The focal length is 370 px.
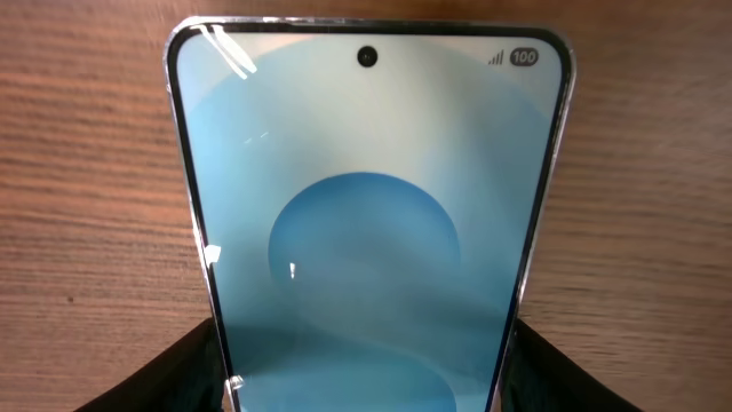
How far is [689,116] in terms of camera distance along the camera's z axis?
80 mm

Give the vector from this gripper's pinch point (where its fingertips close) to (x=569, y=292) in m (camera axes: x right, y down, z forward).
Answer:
(0.056, -0.010, 0.006)

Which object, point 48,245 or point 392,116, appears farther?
point 48,245

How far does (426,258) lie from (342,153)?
1.11 inches

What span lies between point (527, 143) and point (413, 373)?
6.0 cm

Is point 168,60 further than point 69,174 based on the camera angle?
No

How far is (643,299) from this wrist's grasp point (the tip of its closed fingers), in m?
0.078

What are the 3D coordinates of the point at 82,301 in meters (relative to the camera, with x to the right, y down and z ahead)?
(-0.080, 0.027, 0.104)

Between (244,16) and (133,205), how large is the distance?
0.053m

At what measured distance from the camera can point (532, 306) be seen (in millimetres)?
103

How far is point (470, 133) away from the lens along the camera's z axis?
0.068 m

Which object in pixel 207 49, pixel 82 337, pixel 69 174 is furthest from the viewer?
pixel 82 337

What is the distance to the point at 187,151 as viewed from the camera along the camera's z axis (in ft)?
0.227

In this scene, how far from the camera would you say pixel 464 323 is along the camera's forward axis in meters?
0.085

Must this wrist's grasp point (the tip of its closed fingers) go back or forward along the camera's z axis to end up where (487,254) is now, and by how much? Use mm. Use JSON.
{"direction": "back", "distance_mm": 17}

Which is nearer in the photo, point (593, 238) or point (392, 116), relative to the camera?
point (392, 116)

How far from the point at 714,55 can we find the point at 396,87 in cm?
6.7

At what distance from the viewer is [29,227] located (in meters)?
0.093

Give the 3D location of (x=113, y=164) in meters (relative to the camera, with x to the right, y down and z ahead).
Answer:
(-0.059, -0.010, 0.086)

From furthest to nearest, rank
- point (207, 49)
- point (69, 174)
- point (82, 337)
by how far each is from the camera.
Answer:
point (82, 337), point (69, 174), point (207, 49)

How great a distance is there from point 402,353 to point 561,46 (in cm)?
7.2

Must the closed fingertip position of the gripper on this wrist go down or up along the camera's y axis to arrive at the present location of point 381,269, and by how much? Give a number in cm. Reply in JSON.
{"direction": "up", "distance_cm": 2.0}

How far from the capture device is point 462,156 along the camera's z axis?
0.229ft

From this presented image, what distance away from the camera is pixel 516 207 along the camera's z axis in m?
0.074

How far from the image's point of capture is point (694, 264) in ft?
0.317

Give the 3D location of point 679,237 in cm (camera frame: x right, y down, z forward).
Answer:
(8.0, 0.8, 9.3)

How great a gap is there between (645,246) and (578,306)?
0.92 inches
